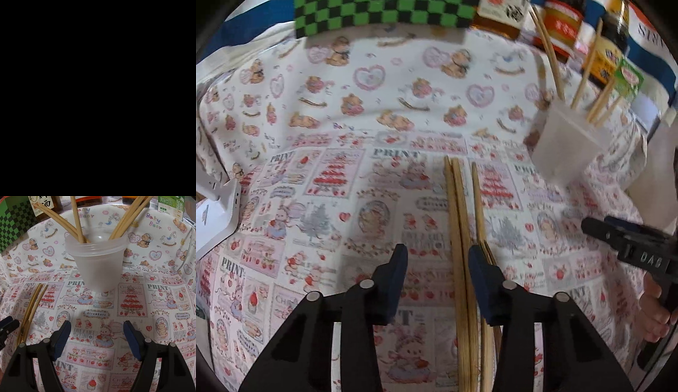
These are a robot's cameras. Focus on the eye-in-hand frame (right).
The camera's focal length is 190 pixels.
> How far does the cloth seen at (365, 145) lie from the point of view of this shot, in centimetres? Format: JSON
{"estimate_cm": 20.7}
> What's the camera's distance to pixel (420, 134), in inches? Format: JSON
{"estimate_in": 9.2}
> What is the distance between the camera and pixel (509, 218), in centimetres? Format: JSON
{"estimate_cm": 17.4}
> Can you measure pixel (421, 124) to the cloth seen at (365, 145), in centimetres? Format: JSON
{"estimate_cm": 7.8}
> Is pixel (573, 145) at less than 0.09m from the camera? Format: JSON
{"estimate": false}
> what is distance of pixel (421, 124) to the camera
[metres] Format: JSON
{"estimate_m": 0.231}
